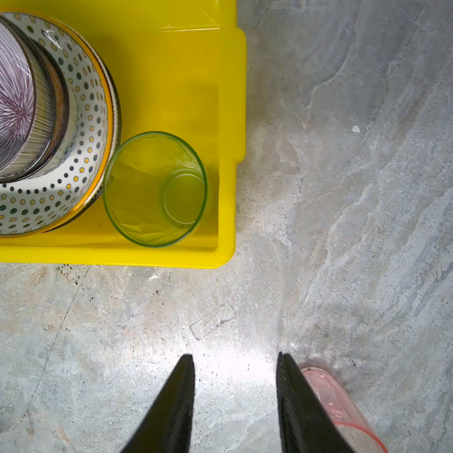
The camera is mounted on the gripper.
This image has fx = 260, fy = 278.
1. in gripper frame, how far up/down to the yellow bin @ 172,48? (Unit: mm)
123 millimeters up
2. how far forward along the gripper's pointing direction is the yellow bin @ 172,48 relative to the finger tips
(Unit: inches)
10.8 inches
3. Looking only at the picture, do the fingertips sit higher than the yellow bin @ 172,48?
no
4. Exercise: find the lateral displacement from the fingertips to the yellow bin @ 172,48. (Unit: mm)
65 millimeters left
